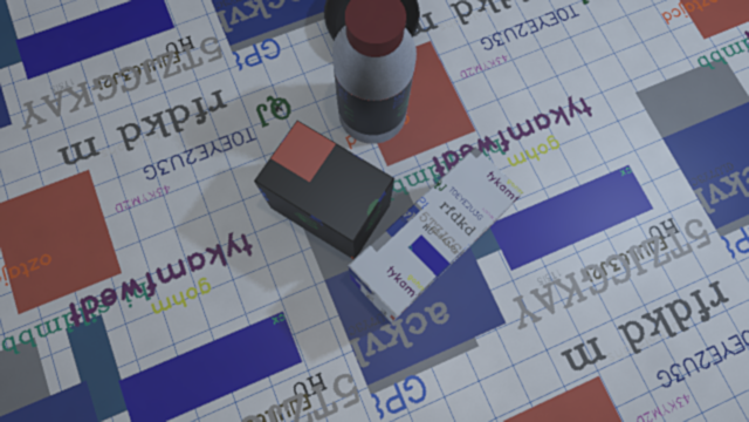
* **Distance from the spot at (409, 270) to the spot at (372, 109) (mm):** 96
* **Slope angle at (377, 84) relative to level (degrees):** 67
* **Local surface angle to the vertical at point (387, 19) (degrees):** 90
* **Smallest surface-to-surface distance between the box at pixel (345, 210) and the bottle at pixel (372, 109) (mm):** 27
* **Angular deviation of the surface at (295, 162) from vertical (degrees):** 90
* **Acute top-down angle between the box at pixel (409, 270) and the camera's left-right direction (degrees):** 44
